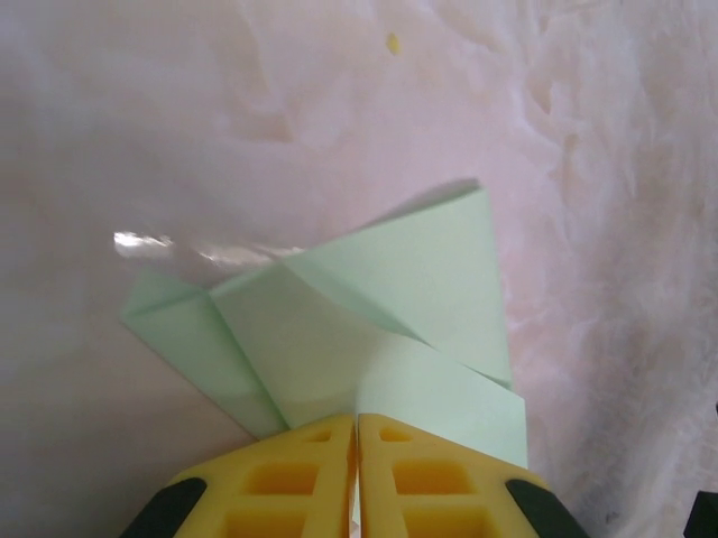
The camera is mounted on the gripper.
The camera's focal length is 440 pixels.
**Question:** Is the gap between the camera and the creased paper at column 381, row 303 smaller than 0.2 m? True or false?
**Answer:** true

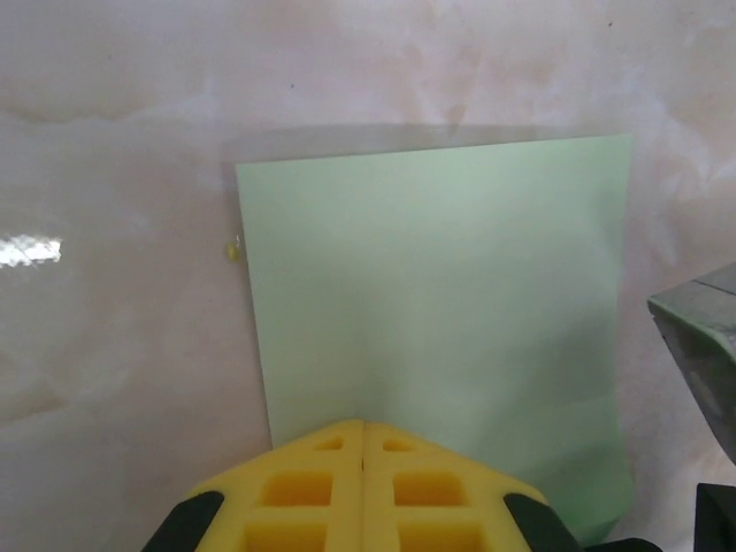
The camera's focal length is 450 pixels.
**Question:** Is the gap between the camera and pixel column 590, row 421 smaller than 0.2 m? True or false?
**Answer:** true

